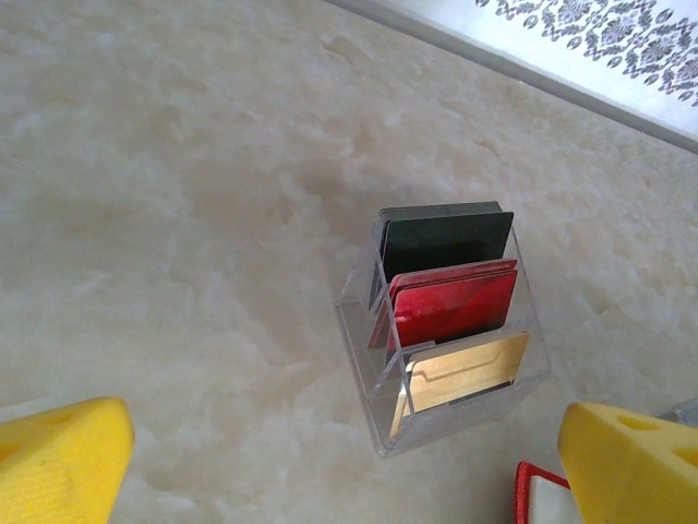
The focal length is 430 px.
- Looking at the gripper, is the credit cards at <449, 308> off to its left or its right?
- Going by the photo, right.
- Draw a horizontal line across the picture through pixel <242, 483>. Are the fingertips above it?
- Yes.
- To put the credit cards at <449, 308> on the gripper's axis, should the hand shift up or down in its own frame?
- Move down.
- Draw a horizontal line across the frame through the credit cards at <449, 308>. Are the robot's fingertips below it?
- Yes.
